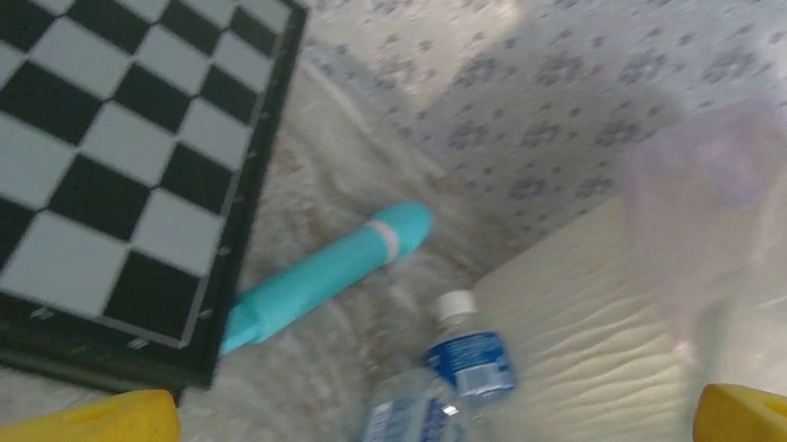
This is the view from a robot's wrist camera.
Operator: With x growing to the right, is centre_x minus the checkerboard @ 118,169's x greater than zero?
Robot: yes
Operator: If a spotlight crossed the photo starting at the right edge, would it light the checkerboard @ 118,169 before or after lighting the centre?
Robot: after
